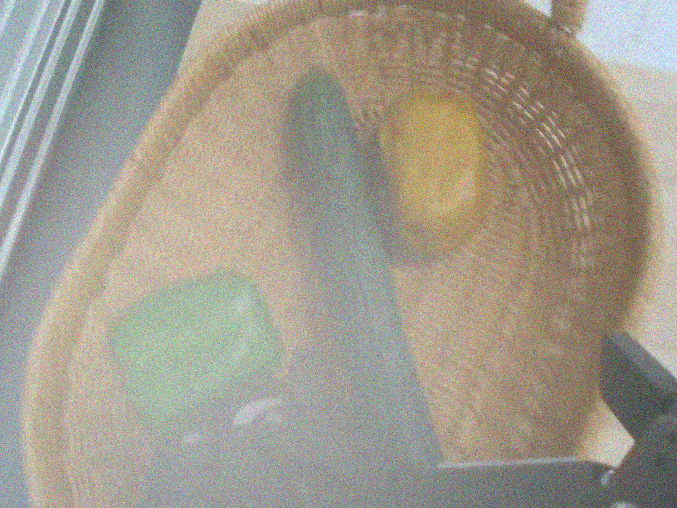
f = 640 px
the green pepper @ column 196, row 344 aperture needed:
7.6 centimetres.
